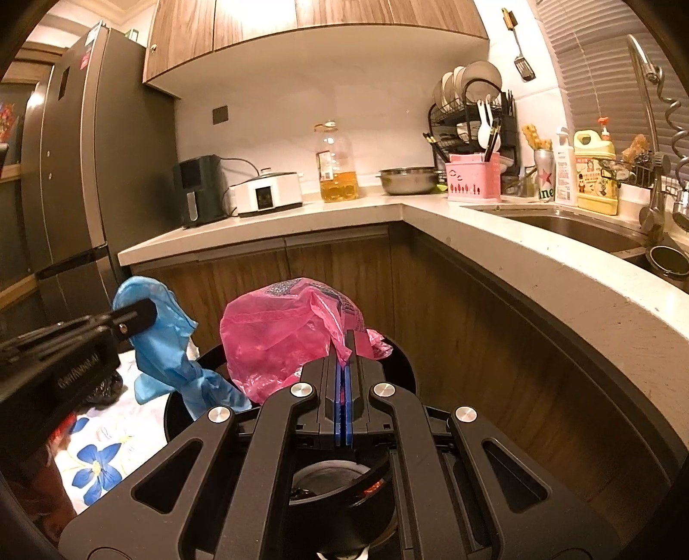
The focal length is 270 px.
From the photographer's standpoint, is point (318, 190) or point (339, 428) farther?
point (318, 190)

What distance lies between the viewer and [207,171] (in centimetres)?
97.4

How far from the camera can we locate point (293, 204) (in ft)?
3.214

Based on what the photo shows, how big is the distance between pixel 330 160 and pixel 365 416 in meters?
1.016

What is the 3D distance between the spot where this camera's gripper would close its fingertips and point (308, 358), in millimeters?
24

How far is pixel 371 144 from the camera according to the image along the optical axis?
1.158m

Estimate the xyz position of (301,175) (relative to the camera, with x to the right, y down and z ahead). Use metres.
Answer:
(-0.192, -0.475, 1.188)

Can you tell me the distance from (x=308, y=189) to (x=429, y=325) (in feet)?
2.858

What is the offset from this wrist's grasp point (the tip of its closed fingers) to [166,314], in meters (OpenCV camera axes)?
(-0.115, -0.010, 0.012)

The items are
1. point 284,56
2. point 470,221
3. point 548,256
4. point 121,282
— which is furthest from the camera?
point 284,56

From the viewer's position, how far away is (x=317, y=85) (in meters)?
1.045

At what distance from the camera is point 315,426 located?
0.071 meters

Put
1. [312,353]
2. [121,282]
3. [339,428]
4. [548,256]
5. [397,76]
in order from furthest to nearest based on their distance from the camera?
1. [397,76]
2. [121,282]
3. [548,256]
4. [312,353]
5. [339,428]

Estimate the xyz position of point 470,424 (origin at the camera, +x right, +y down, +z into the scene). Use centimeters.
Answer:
(3.9, 4.6, 6.3)

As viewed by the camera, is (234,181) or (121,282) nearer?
(121,282)

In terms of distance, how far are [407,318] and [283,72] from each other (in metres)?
1.273

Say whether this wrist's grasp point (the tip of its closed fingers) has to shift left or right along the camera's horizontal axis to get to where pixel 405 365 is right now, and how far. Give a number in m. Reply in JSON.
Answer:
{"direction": "right", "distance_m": 0.055}

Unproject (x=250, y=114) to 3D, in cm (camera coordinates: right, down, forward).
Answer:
(-45.0, -79.5, 107.5)

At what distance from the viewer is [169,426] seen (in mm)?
155

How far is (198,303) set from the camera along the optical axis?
78.1cm

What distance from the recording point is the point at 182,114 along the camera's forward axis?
1.031 meters

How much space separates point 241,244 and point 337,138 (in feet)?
1.888

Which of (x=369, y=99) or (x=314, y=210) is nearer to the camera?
(x=314, y=210)

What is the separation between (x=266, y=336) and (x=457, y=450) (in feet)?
0.391

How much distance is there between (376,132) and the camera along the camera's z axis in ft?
3.733

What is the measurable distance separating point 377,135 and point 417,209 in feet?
2.653

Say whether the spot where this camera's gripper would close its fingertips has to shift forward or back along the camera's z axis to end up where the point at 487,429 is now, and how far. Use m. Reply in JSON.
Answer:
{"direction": "back", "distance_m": 0.070}
